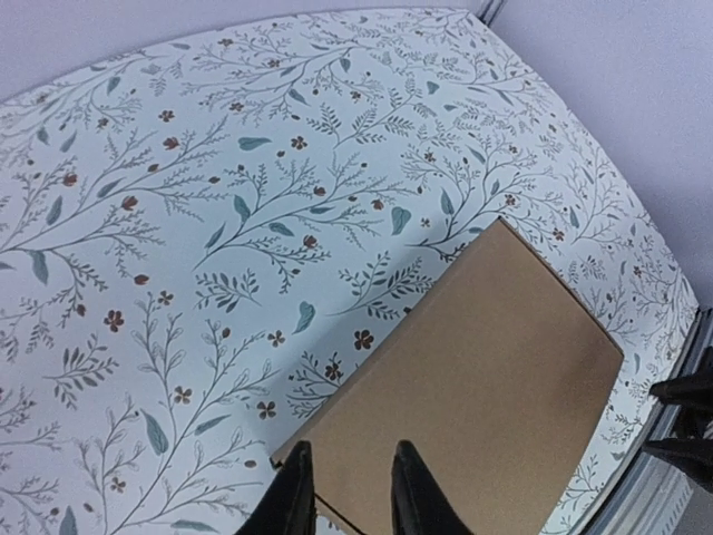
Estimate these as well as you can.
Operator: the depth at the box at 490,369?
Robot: 9.7in.
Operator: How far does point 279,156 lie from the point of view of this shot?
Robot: 13.8in.
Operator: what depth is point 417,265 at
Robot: 13.3in.
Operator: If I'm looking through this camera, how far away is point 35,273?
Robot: 9.6in.
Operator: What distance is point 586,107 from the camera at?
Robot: 22.6in.
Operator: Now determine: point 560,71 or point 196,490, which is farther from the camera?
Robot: Point 560,71.
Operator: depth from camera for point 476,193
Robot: 15.6in.
